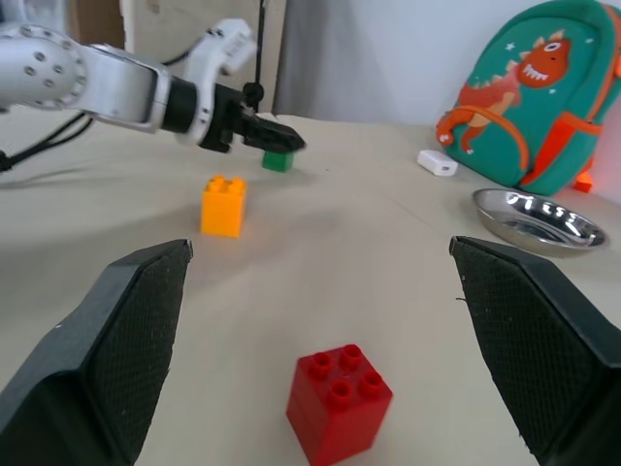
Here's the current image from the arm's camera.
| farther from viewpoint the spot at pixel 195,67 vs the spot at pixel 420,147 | spot at pixel 420,147 |
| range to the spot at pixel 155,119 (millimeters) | 310 |
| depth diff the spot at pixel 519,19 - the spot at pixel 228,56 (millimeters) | 277 |
